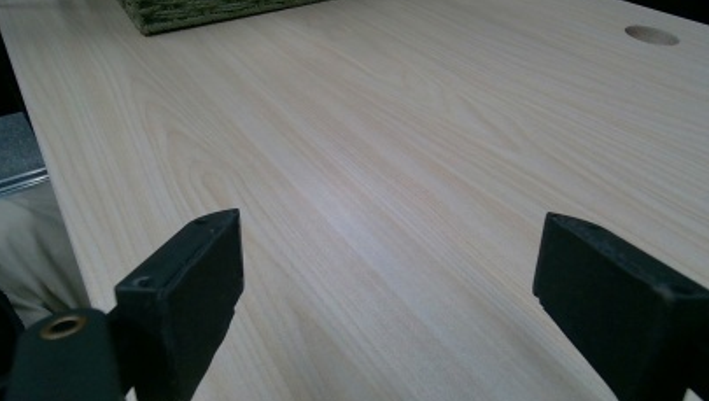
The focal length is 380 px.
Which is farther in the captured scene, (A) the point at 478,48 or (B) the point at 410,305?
(A) the point at 478,48

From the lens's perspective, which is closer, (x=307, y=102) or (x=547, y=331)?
(x=547, y=331)

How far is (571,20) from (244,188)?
0.39 metres

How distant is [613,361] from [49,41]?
1.445ft

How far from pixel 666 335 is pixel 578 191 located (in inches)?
6.58

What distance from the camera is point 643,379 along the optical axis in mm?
71

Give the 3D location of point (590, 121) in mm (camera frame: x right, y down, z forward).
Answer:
(165, -55, 266)

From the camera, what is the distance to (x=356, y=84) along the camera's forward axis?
0.954 ft

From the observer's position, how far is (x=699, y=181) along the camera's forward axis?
8.87 inches

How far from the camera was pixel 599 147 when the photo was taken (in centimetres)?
24.6

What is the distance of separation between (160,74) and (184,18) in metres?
0.09

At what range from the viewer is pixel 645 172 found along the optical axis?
230 millimetres

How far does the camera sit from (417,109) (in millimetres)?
269

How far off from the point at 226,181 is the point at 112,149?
0.261 ft

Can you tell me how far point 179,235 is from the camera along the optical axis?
0.281ft

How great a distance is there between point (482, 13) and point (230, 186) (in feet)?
1.11

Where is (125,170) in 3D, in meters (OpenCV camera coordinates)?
(-0.132, -0.017, 0.216)

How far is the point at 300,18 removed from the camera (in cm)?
37.7

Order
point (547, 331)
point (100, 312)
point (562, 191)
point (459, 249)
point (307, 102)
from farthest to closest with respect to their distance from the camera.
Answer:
point (307, 102) → point (562, 191) → point (459, 249) → point (547, 331) → point (100, 312)

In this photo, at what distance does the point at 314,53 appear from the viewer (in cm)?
32.4

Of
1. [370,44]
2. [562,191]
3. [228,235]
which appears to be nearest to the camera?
[228,235]

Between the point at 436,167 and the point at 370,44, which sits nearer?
the point at 436,167

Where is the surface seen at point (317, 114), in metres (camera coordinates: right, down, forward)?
(-0.025, -0.059, 0.261)
